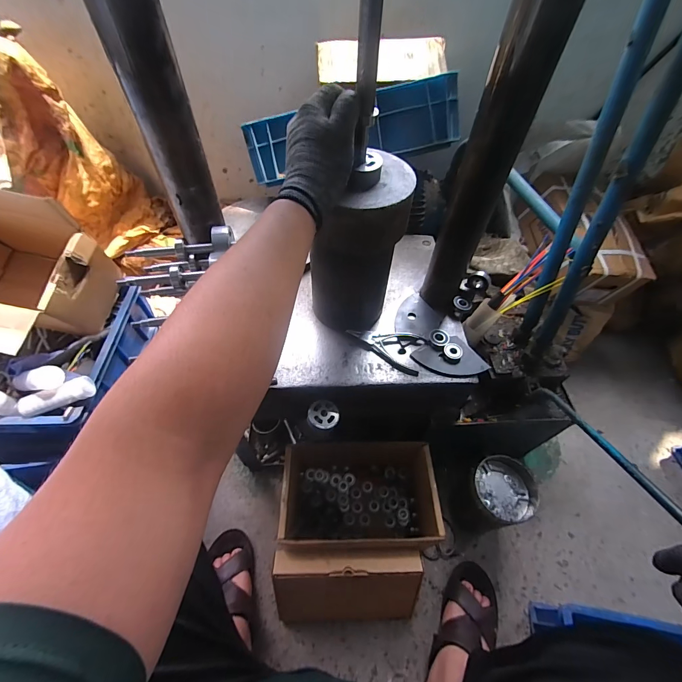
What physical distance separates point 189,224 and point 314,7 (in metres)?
0.664

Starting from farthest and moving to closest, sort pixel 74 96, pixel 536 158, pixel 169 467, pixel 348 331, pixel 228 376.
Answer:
pixel 536 158, pixel 74 96, pixel 348 331, pixel 228 376, pixel 169 467

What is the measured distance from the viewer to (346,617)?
723 mm

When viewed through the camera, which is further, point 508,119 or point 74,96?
point 74,96

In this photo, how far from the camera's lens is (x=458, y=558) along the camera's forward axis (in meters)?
0.788

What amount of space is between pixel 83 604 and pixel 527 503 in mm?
778

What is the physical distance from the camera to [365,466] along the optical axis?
34.27 inches

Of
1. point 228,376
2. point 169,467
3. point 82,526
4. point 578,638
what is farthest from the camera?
point 578,638

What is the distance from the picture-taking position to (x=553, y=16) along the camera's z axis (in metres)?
0.316

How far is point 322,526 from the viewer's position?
75.9 cm

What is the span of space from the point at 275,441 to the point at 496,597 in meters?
0.612

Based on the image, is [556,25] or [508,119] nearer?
[556,25]

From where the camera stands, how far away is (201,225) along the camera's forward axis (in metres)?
0.482

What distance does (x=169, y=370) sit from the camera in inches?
7.76

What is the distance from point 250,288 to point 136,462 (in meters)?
0.135

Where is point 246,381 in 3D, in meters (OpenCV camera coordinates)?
(-0.066, 0.029, 0.238)

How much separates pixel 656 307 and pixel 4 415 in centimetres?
185.9

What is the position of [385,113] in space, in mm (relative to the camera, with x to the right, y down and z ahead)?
(89, -452, 669)

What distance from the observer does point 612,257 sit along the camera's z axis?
884 mm

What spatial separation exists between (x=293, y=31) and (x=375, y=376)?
83.1cm

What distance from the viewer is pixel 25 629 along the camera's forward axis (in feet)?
0.439

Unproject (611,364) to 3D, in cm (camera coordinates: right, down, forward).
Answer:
(89.9, 7.9, 111.8)

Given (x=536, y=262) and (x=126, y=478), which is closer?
(x=126, y=478)
